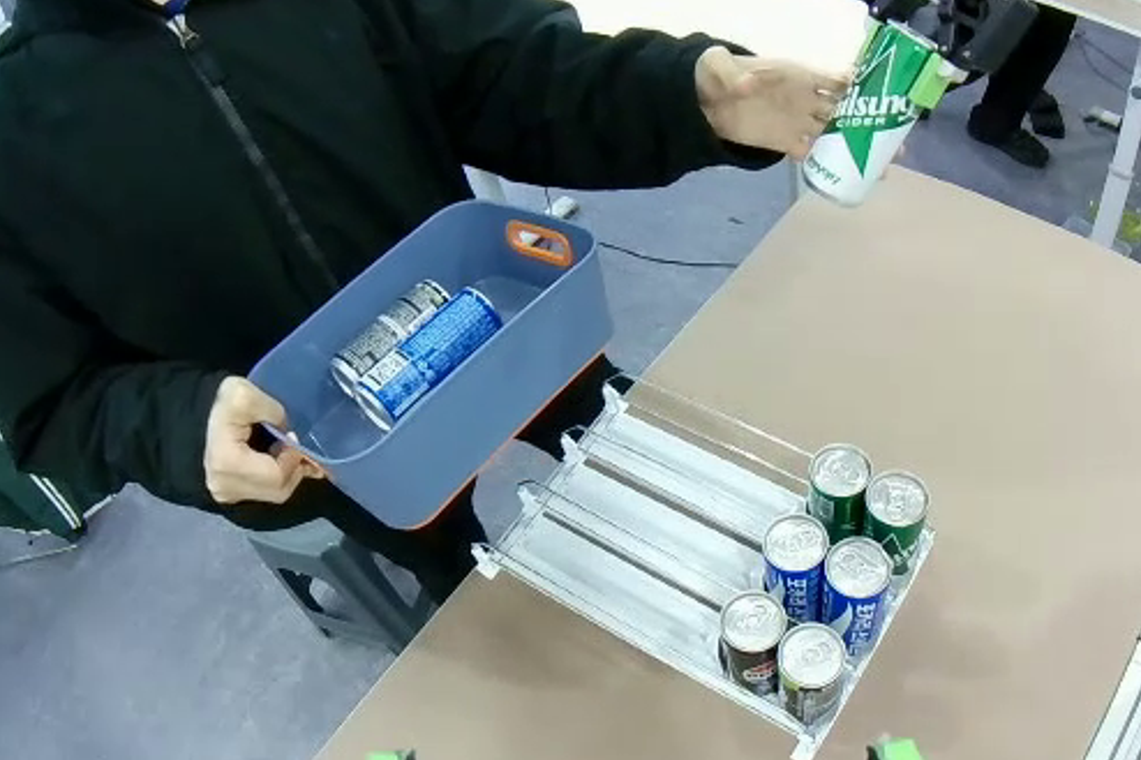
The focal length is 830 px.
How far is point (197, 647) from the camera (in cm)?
186.8
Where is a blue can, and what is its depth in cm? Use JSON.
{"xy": [465, 322], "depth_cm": 67.6}
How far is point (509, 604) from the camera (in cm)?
80.8
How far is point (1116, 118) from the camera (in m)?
2.376
